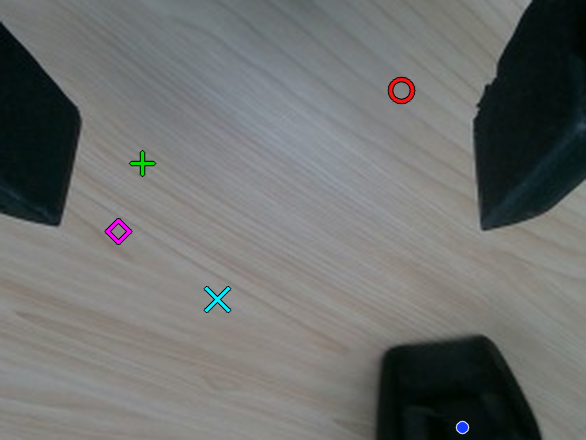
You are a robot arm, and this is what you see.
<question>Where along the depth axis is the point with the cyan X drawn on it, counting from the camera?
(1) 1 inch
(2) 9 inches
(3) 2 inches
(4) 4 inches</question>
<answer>2</answer>
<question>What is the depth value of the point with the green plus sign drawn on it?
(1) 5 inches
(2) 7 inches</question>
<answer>2</answer>
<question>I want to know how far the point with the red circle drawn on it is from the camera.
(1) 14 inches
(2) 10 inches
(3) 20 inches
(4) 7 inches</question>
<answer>4</answer>
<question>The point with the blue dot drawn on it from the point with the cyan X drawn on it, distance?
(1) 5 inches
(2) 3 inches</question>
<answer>1</answer>
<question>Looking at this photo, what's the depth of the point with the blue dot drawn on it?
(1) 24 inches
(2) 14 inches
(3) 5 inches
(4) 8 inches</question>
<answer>4</answer>
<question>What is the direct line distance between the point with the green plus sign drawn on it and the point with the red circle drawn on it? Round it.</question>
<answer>4 inches.</answer>
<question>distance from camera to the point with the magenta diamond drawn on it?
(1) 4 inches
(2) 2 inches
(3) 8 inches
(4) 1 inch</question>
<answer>3</answer>
